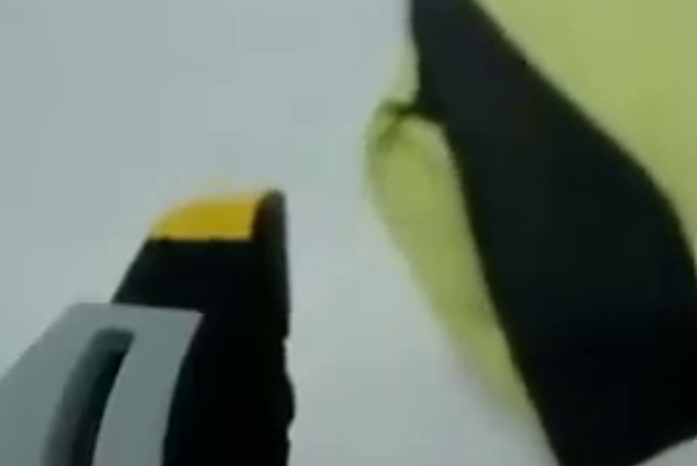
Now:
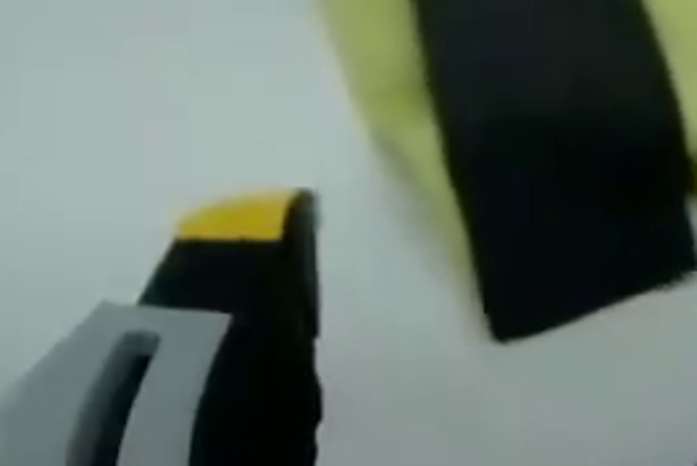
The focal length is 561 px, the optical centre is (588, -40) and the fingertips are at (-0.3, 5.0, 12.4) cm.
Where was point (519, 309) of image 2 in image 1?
[586, 460]
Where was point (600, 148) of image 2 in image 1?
[639, 335]
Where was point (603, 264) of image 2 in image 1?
[653, 417]
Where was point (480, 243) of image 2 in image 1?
[547, 414]
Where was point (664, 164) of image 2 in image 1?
out of view
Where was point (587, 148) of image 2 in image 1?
[628, 336]
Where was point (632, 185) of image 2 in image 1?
[673, 353]
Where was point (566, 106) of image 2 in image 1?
[606, 305]
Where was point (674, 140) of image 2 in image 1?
out of view
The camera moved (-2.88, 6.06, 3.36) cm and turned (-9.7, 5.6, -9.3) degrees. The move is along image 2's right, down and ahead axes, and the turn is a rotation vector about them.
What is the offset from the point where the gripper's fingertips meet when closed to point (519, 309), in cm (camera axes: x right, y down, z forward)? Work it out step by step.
In image 1: (586, 460)
Lens distortion: too large to triangulate
Estimated depth ≈ 16.9 cm
Right of the camera ≈ -2.4 cm
Down from the camera ≈ 12.3 cm
Offset = (right, down, depth) - fingertips = (-2.4, 12.3, 16.9) - (-0.3, 5.0, 12.4) = (-2.1, 7.3, 4.5) cm
Would the fingertips close on that exact spot? no
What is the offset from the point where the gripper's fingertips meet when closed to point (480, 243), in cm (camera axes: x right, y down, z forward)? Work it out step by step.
In image 1: (547, 414)
Lens distortion: too large to triangulate
Estimated depth ≈ 17.3 cm
Right of the camera ≈ -3.7 cm
Down from the camera ≈ 9.8 cm
Offset = (right, down, depth) - fingertips = (-3.7, 9.8, 17.3) - (-0.3, 5.0, 12.4) = (-3.4, 4.8, 4.9) cm
Would the fingertips close on that exact spot? no
